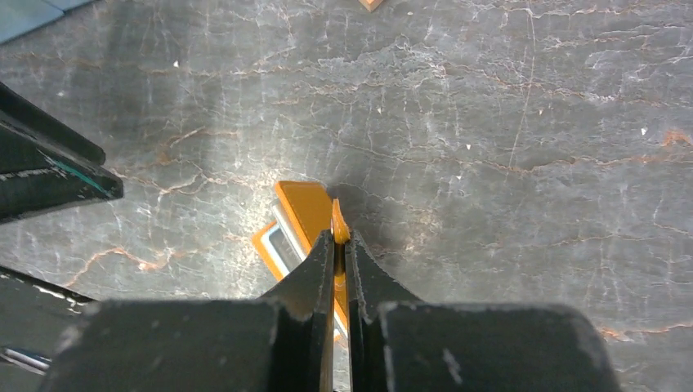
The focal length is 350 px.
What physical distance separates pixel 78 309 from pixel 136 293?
57 millimetres

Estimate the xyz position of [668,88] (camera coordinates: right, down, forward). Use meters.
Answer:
(0.229, -0.077, 0.248)

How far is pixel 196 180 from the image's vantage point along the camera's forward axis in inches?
11.31

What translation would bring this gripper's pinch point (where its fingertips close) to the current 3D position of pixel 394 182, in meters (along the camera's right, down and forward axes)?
(0.040, -0.028, 0.121)

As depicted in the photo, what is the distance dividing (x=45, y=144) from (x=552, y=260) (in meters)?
0.330

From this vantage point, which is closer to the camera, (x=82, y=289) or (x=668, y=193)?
(x=668, y=193)

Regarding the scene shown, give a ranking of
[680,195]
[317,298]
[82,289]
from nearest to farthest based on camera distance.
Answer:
1. [317,298]
2. [680,195]
3. [82,289]

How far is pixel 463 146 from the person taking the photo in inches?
10.40

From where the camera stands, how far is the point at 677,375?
0.839ft

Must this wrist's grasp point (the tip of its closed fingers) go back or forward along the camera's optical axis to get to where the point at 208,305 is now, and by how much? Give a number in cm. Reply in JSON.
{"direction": "back", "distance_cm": 11.5}

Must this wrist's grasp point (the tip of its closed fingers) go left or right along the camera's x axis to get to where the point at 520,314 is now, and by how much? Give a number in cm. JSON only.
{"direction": "right", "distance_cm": 1.8}

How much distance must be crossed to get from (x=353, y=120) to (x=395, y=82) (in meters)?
0.043

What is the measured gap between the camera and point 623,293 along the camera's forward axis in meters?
0.257

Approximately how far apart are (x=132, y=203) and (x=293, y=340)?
0.305 m

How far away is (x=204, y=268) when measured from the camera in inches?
11.41

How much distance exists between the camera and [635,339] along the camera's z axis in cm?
25.7

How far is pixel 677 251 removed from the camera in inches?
9.92

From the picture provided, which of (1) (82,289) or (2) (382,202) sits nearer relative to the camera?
(2) (382,202)

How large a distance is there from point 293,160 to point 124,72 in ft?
0.528

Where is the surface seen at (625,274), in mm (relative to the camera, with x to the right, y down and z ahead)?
(206, 57, 256)

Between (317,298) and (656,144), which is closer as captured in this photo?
(317,298)

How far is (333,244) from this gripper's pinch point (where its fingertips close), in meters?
0.022

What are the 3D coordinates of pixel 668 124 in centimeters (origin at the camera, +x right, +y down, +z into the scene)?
(23.0, -5.2, 24.9)

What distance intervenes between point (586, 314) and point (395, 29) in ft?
0.842

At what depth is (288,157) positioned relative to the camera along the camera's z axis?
10.96 inches

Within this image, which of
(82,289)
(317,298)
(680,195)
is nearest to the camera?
(317,298)

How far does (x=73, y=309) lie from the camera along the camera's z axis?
304 millimetres
